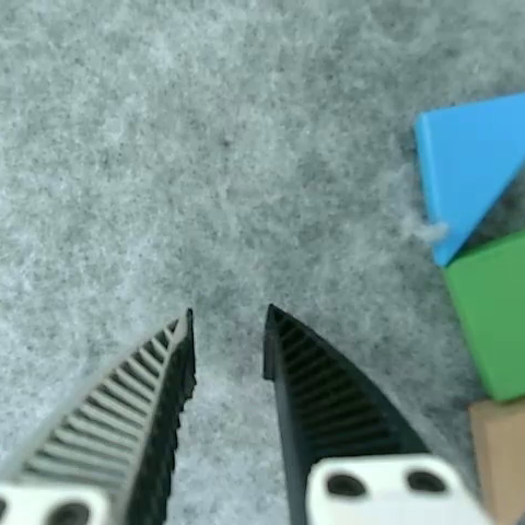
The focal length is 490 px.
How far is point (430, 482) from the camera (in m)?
0.07
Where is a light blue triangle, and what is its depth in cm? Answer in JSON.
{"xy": [479, 159], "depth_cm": 10.6}
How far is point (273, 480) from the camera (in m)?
0.13
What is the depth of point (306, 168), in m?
0.12
